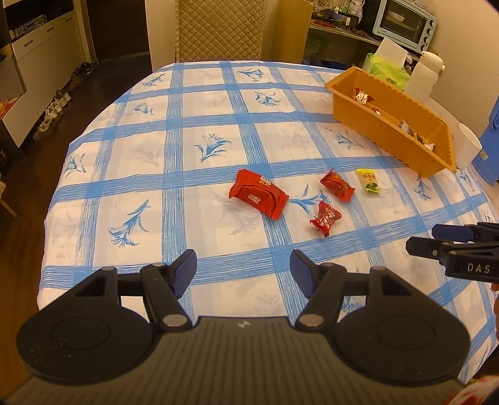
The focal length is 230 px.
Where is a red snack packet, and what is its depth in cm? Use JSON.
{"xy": [252, 187], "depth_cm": 25.4}
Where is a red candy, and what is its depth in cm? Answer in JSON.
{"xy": [328, 215], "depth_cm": 24.9}
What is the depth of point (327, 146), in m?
0.344
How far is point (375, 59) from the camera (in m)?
0.479
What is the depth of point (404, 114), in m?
0.416
